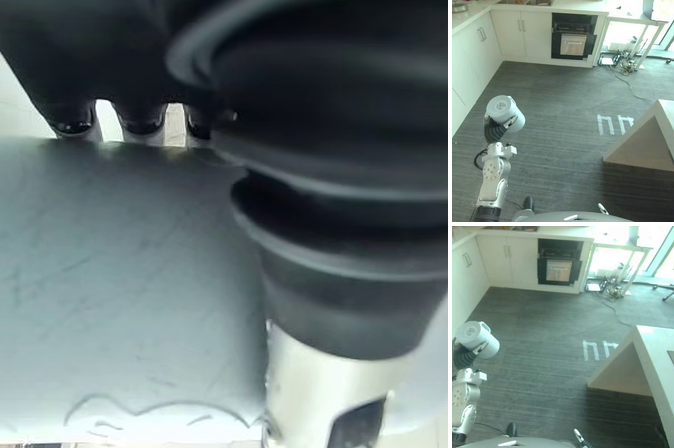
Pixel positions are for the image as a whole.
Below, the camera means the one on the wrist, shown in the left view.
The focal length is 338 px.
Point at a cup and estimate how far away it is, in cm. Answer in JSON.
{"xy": [63, 288], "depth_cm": 7.5}
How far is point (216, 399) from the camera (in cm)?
8.1
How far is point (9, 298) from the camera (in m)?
0.074
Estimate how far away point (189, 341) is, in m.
0.078
